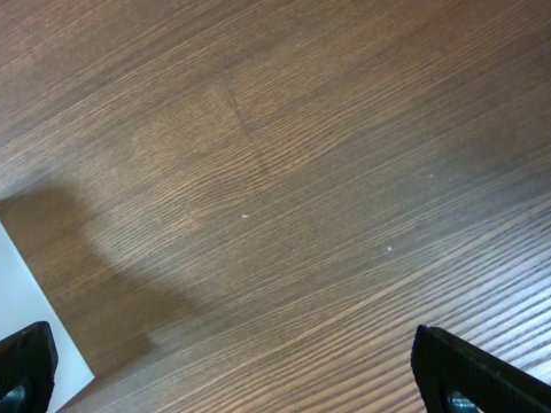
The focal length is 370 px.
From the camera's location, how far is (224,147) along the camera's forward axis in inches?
12.41

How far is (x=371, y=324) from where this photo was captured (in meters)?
0.31

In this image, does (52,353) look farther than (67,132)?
No

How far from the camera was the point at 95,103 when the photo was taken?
0.32 m

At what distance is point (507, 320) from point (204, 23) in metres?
0.35

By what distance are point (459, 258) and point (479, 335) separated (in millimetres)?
62

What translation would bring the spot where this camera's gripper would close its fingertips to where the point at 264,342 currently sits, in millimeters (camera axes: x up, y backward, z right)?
(-78, -215, -1)

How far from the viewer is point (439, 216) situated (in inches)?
12.28

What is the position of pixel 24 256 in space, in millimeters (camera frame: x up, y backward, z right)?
(-45, -313, -224)

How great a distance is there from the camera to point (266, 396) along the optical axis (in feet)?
1.01

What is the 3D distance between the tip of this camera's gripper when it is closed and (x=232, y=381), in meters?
0.24

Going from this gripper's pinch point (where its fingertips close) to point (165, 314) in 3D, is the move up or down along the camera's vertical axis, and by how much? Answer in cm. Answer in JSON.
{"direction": "down", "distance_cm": 5.8}

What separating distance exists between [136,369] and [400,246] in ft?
0.80

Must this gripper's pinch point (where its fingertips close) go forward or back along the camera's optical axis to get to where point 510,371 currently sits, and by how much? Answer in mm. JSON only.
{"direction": "back", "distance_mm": 22}

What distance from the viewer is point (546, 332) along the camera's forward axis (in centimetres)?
30.8

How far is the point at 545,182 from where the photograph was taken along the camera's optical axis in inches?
12.29

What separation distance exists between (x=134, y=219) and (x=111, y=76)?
13.0cm

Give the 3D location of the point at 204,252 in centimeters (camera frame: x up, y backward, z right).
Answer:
(-3.9, -31.2, -6.0)

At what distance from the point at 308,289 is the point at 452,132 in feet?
0.57

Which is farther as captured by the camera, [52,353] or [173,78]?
[173,78]

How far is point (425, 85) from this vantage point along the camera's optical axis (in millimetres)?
316

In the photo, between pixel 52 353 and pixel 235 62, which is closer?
pixel 52 353

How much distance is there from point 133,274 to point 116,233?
0.04 m

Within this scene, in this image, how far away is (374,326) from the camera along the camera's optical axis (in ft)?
1.01

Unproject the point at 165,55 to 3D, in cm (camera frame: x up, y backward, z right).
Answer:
(13.3, -31.9, -9.7)
